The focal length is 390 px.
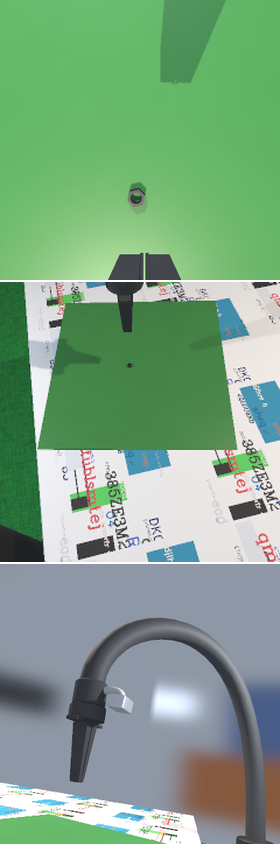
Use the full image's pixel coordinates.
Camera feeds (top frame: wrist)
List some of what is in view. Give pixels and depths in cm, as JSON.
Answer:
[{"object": "nut", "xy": [132, 201], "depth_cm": 23.5}]

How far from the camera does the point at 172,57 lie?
0.230 meters

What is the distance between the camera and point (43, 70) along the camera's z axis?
0.233m

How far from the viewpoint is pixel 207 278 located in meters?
0.241

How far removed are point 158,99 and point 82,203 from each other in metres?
0.079

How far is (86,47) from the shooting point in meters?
0.231

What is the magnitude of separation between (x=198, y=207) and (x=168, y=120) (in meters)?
0.057

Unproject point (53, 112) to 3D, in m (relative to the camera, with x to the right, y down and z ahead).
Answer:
(-0.052, -0.017, 0.236)

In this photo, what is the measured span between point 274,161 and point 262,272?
0.070m

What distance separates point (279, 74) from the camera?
22.8 cm

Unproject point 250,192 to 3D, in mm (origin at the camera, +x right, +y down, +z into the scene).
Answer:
(67, 32, 235)

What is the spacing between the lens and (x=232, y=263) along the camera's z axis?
24.0 cm

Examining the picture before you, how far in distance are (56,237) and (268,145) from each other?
141mm

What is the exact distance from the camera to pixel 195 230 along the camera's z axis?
0.239 m

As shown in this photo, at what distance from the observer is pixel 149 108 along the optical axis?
0.233 m
